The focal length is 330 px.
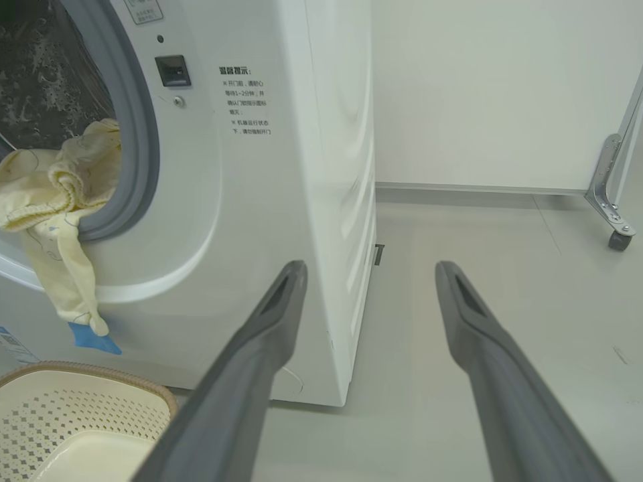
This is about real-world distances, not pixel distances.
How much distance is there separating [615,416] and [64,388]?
647mm

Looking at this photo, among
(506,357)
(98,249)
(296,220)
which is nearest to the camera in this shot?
(506,357)

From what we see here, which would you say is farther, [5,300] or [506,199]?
[506,199]

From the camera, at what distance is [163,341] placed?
0.37 meters

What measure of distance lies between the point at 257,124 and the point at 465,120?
1.987ft

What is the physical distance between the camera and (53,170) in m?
0.32

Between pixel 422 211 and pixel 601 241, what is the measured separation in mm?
390

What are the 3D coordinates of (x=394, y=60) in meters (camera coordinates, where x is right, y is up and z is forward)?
(0.141, 0.349, 0.657)

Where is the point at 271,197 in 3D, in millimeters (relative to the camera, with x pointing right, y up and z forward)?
(-34, 29, 238)

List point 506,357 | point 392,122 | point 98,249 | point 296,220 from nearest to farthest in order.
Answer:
point 506,357 → point 296,220 → point 98,249 → point 392,122

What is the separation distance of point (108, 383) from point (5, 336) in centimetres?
20.6

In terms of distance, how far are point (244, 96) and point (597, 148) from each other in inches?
30.32

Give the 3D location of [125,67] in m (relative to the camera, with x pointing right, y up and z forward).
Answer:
(-0.120, 0.106, 0.223)

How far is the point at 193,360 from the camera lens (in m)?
0.38

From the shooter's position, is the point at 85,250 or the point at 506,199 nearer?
the point at 85,250

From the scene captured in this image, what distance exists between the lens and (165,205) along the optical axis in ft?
0.92

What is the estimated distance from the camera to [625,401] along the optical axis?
0.36 metres

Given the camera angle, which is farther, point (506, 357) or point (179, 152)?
point (179, 152)

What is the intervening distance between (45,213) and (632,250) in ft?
3.01

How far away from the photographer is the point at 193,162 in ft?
0.82

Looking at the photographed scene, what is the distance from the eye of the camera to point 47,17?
0.45 m

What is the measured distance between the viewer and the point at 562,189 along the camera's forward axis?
70.4 cm

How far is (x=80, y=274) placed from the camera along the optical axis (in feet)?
1.06
